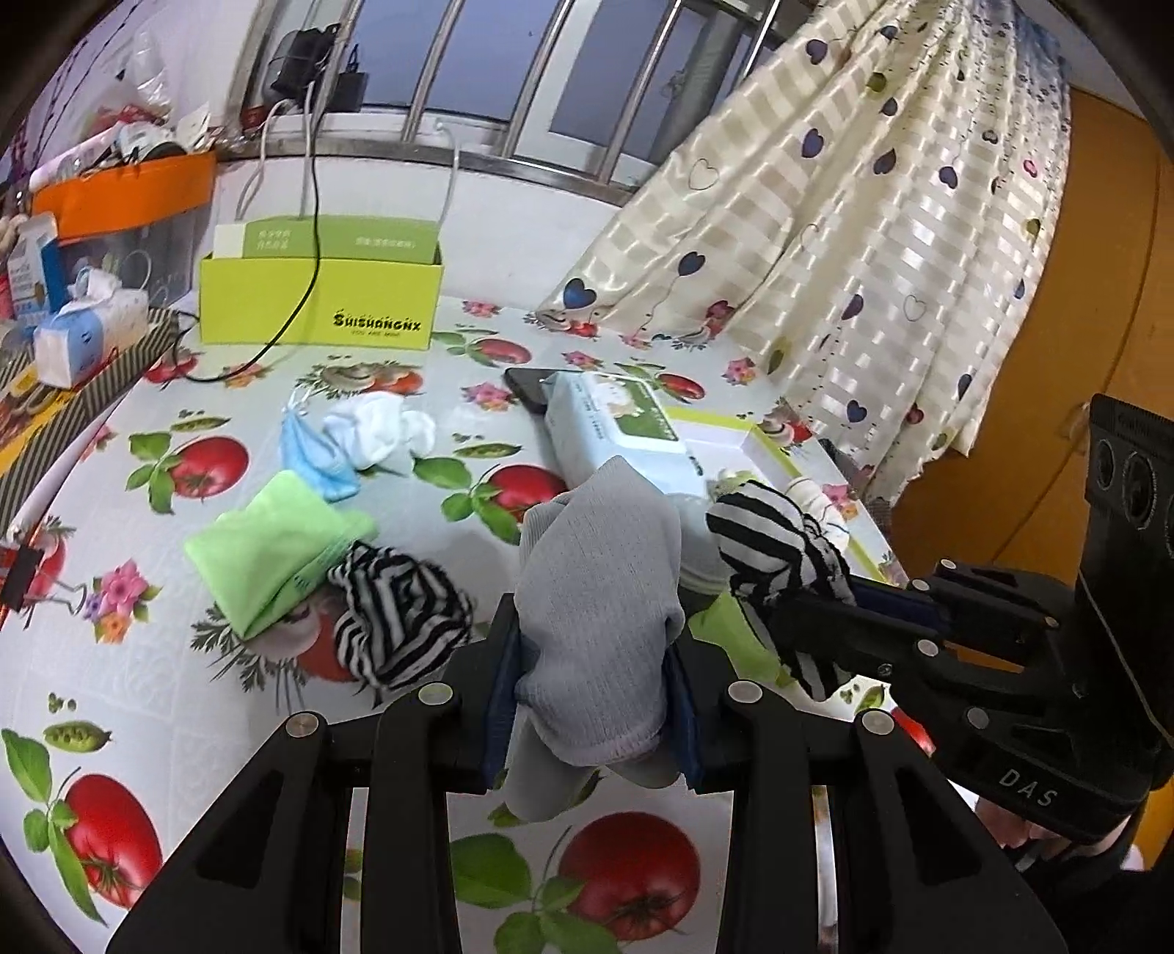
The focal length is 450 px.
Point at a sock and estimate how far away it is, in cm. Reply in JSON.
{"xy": [601, 614], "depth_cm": 9.2}
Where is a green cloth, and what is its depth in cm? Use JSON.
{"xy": [263, 558], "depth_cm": 19.7}
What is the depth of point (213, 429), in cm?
25.9
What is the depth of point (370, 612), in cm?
18.4
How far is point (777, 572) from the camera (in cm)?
12.2
